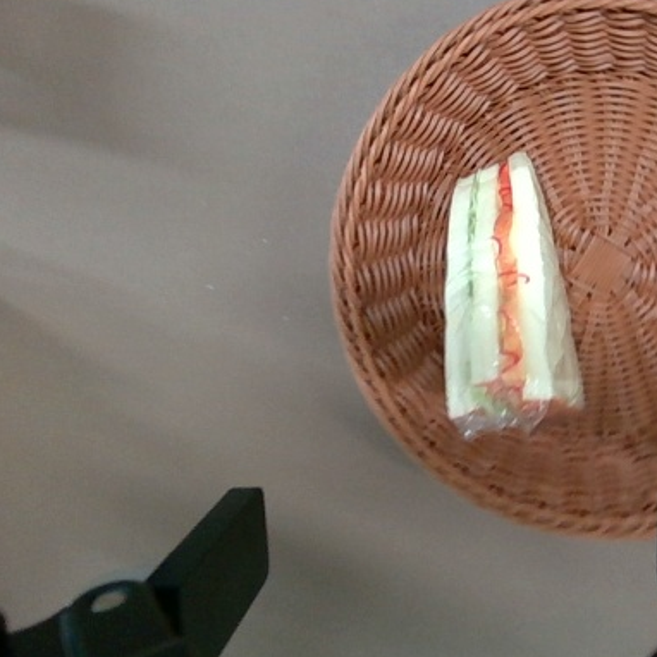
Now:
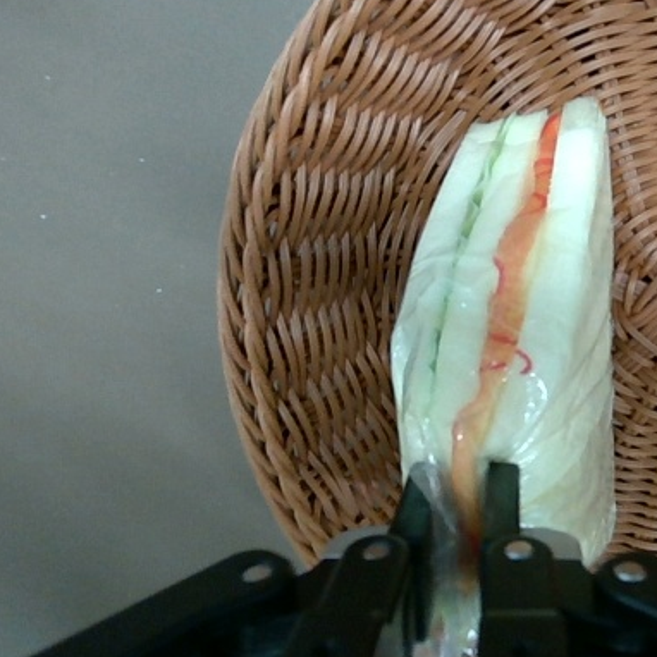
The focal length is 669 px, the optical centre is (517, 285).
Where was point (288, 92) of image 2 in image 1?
[355, 181]
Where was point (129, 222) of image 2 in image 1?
[263, 279]
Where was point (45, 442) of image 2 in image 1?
[227, 431]
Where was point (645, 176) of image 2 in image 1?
[559, 189]
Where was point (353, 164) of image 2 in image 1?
[394, 215]
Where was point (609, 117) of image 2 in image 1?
[533, 160]
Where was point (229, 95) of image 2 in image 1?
[313, 192]
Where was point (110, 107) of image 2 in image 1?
[244, 213]
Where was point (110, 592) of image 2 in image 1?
[280, 526]
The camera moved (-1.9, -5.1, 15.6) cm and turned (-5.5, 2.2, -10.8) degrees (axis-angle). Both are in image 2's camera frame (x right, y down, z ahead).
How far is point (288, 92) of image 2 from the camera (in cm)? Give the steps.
In image 1: (355, 181)
Lens distortion: small
With the camera's turn undone = (355, 181) rotated by (5.5, -2.2, 10.8) degrees = (353, 81)
Parallax in x = 353 - 288 = 65 px
Pixels from centre = 353 - 517 = -164 px
Depth = (focal length × move right - pixels from centre × move ahead) / parallax = (669 × (-1.9) - (-164) × 15.6) / 65 = (-1271.1 - (-2558.4)) / 65 = 1287.3 / 65 = 19.8 cm
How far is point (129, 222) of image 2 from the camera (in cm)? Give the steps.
In image 1: (263, 279)
Lens distortion: small
With the camera's turn undone = (263, 279) rotated by (5.5, -2.2, 10.8) degrees = (243, 163)
Parallax in x = 243 - 129 = 114 px
Pixels from centre = 243 - 517 = -274 px
Depth = (focal length × move right - pixels from centre × move ahead) / parallax = (669 × (-1.9) - (-274) × 15.6) / 114 = (-1271.1 - (-4274.4)) / 114 = 3003.3 / 114 = 26.3 cm
